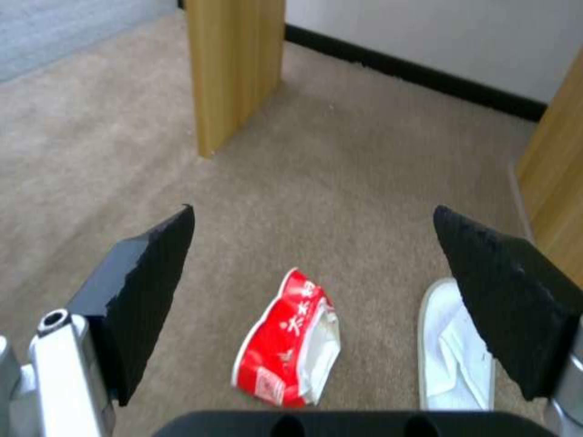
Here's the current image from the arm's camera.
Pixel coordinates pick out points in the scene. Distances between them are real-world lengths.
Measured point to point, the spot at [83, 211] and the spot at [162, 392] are 31 cm apart.
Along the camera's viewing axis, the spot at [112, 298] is 8 cm out.
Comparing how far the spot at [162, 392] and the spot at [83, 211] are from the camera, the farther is the spot at [83, 211].
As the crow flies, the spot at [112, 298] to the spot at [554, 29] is 112 cm.
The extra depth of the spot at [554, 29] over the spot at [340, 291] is 33 cm.
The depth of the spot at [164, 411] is 34 cm.
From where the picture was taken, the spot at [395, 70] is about 98 cm away.
